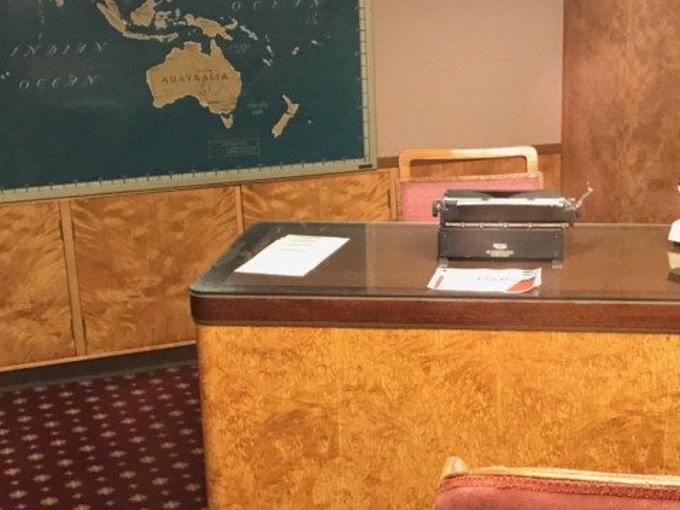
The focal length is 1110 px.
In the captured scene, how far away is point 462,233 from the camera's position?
9.10 feet

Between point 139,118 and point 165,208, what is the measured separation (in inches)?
15.0

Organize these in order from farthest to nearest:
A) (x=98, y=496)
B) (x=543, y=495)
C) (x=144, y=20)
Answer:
(x=144, y=20)
(x=98, y=496)
(x=543, y=495)

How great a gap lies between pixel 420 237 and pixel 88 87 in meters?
2.09

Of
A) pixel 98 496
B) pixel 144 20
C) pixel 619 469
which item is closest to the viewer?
pixel 619 469

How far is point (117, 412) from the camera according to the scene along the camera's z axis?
172 inches

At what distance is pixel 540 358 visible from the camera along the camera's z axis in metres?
2.49

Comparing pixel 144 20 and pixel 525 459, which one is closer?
pixel 525 459

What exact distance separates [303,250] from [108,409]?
1763 millimetres

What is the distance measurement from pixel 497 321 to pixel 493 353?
0.26ft

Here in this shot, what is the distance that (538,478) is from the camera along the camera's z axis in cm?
140

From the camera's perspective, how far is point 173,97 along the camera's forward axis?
475 centimetres

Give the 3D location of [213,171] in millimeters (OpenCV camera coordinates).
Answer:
(-538, -356, 4845)

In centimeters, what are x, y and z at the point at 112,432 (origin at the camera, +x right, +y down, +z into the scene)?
(-84, 66, 417)

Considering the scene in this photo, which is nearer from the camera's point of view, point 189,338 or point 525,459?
point 525,459

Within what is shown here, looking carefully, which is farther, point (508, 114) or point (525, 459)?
point (508, 114)

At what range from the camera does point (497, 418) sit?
101 inches

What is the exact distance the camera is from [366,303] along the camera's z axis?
2531 millimetres

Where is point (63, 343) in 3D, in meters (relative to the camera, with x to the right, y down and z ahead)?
(-1.16, 0.37, 4.73)

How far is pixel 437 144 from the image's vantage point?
5210mm

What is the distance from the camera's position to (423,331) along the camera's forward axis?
2530mm

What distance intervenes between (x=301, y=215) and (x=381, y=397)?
96.2 inches

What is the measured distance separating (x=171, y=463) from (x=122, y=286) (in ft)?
3.72
